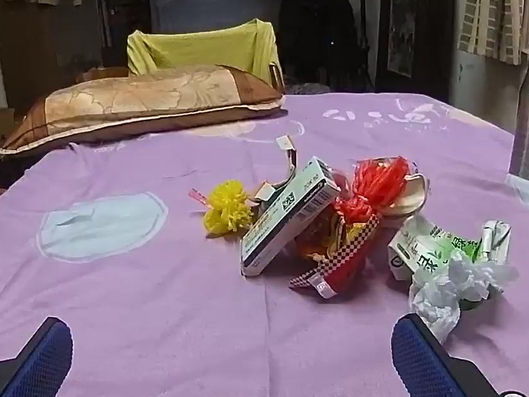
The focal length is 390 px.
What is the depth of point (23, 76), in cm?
223.0
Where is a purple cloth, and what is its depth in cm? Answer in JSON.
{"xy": [168, 375], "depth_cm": 23.3}
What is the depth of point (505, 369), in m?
0.196
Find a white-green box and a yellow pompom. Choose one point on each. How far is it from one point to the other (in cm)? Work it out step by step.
White-green box: pixel (286, 214), depth ≈ 30.7 cm
Yellow pompom: pixel (229, 214), depth ≈ 37.8 cm
Gap in the image plane ≈ 4.6 cm
Depth gap = 37.8 - 30.7 = 7.1 cm
Distance = √(gap in the image plane² + depth gap²) = √(4.6² + 7.1²) = 8.5 cm
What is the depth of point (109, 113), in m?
0.740
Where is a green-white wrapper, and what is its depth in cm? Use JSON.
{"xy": [442, 249], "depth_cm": 27.4}
